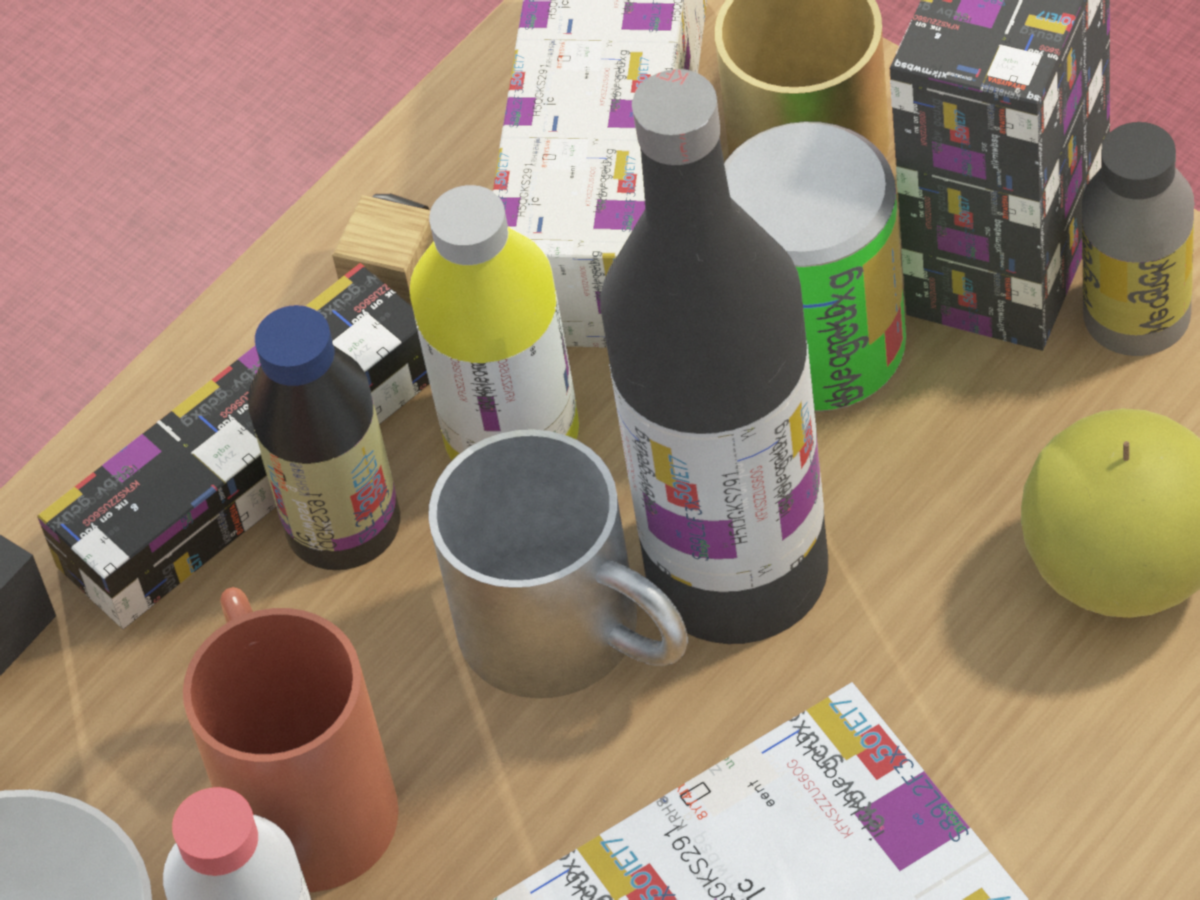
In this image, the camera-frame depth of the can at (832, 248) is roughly 1.7 m.
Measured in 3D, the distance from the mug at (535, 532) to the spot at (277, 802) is 0.2 m.
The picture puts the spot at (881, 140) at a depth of 1.8 m.
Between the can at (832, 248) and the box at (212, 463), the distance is 0.3 m.
